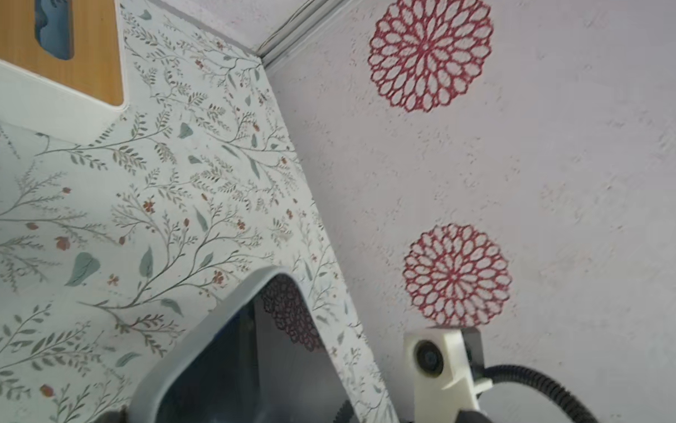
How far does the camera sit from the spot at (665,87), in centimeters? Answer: About 55.6 cm from the camera.
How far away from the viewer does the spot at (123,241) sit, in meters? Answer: Roughly 0.328 m from the viewpoint.
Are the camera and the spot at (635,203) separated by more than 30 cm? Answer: Yes
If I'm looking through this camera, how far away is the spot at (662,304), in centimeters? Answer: 55.9 cm from the camera.
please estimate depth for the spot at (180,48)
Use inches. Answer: Around 20.6 in.
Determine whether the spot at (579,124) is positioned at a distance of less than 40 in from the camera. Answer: Yes
